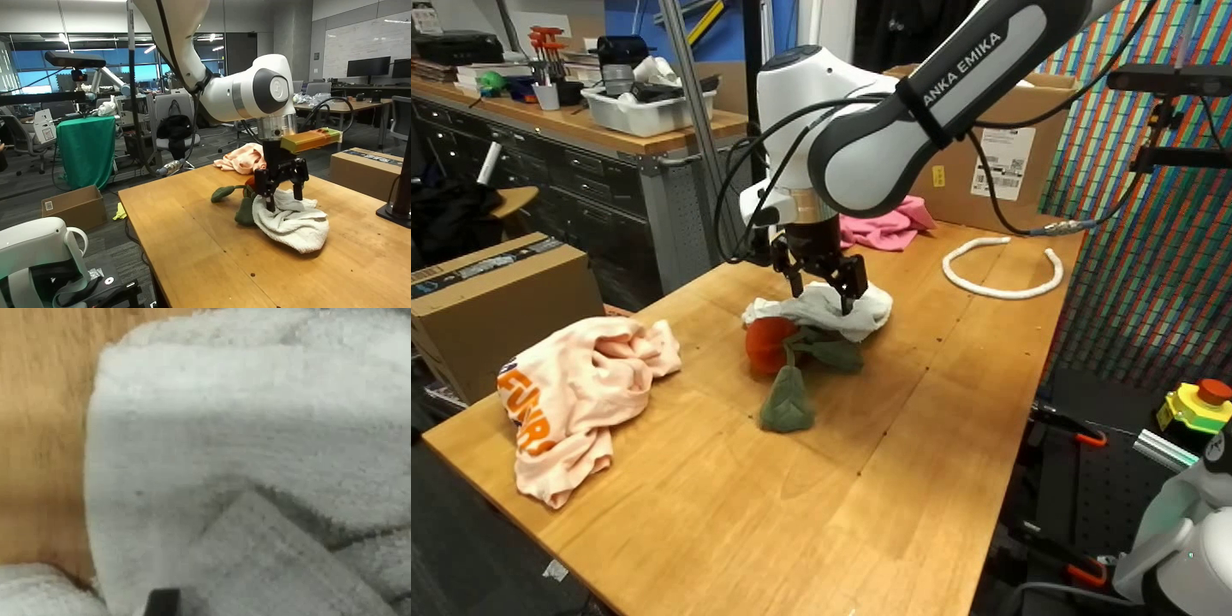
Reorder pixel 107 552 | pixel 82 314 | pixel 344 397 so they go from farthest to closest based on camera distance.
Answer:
pixel 82 314 > pixel 107 552 > pixel 344 397

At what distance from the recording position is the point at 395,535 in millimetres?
157

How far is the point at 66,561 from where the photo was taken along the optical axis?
19.7 cm

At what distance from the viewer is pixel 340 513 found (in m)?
0.158

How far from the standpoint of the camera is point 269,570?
15.6cm

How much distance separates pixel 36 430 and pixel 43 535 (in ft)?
0.102

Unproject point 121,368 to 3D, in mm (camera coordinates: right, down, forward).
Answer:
(-20, -23, 162)

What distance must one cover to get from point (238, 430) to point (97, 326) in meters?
0.063

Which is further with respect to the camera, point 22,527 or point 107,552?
point 22,527

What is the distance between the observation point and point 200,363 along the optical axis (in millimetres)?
159

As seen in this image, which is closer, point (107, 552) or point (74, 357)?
point (107, 552)

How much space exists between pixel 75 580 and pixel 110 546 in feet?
0.107

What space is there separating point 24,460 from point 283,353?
0.086m

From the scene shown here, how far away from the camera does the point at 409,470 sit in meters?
0.152

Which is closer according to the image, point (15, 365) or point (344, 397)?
point (344, 397)

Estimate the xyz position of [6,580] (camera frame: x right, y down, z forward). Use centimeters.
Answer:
(-5.9, 3.6, 19.5)

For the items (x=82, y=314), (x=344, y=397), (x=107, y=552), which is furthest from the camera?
(x=82, y=314)

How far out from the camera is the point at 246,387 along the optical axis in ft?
0.511

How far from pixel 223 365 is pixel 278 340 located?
0.65 inches

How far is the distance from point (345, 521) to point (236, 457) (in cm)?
3.1

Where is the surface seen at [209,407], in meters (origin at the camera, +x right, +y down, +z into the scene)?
(0.001, -0.013, 0.158)

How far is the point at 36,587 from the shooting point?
192 millimetres

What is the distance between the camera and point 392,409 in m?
0.149
